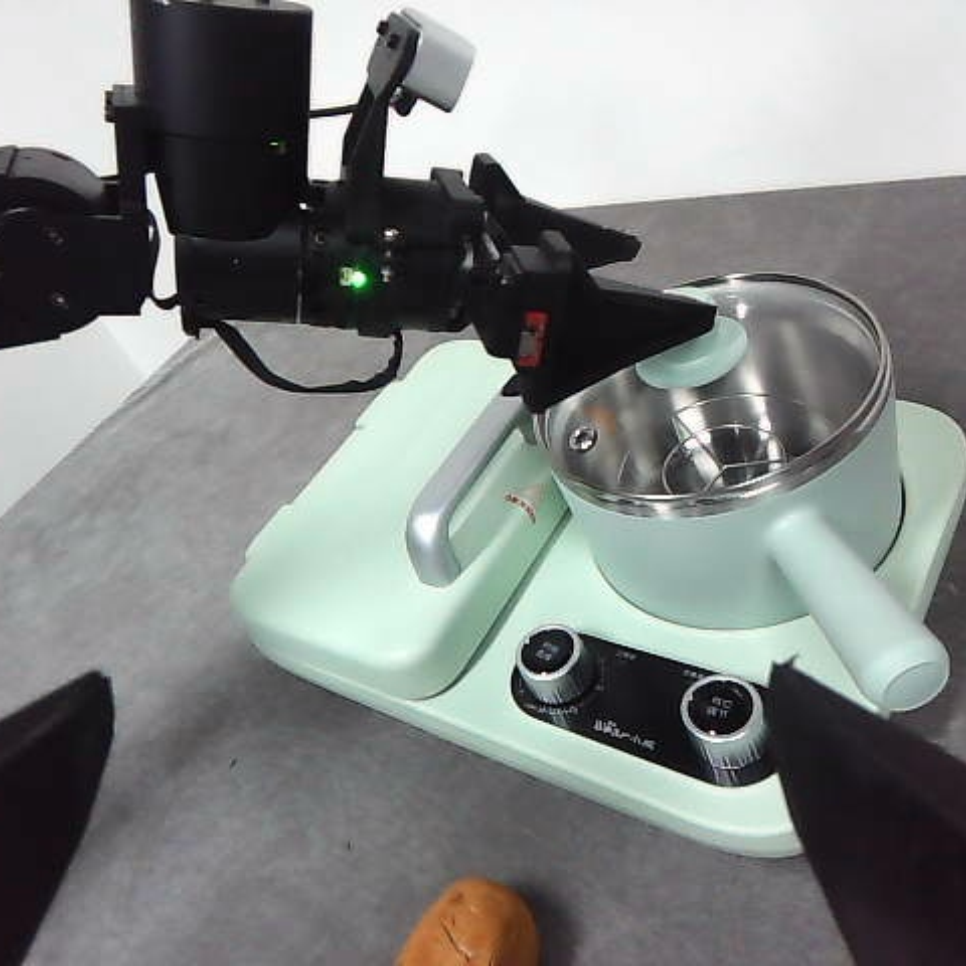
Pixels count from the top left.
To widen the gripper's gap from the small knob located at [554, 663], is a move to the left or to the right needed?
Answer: Left.
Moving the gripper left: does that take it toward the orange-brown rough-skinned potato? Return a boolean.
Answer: False
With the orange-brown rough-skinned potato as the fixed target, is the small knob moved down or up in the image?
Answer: Down.
